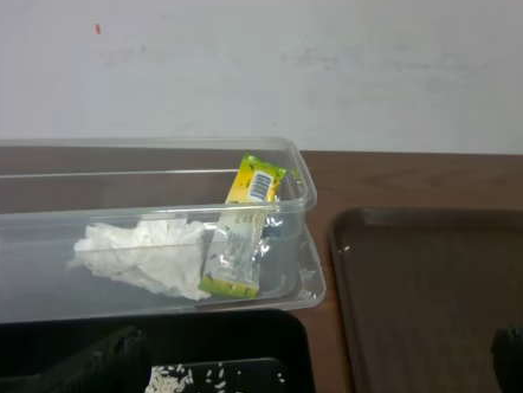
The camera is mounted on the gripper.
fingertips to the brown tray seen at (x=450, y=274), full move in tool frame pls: 128 mm right, 150 mm down, 241 mm forward.
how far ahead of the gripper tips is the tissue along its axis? 202 mm.
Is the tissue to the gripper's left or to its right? Left.
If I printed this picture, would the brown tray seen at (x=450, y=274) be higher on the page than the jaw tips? Yes.
